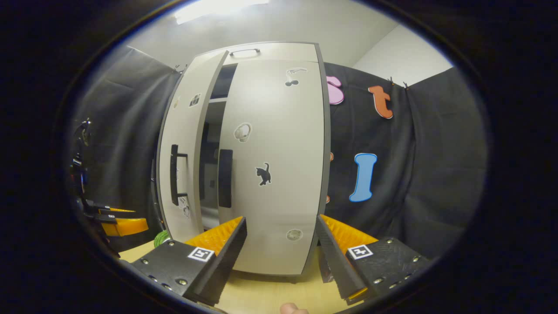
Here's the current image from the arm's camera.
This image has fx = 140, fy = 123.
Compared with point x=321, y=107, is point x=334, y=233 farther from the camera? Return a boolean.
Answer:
False
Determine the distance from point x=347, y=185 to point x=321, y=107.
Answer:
628 millimetres.
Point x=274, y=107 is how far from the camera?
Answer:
356 millimetres.
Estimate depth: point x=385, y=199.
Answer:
724 millimetres.
